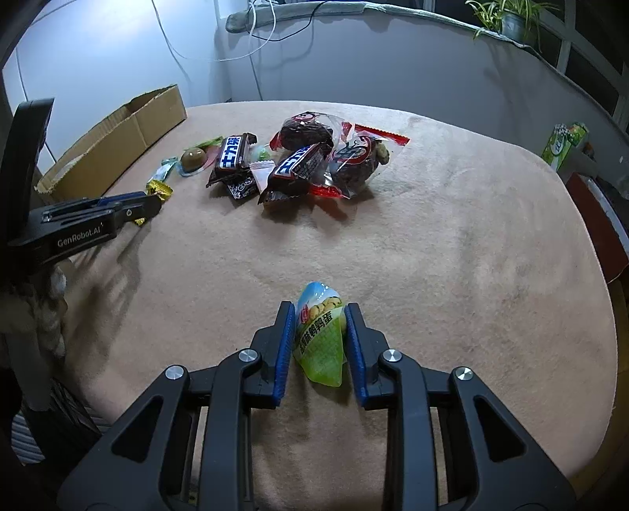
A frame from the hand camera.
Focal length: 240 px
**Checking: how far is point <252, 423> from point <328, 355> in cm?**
5.4

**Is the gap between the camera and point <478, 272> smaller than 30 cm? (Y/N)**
Y

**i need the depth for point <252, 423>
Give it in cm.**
9.3

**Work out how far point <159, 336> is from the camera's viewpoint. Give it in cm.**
11.8

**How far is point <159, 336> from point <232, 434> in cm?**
10.8

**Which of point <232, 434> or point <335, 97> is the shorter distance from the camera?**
point <232, 434>

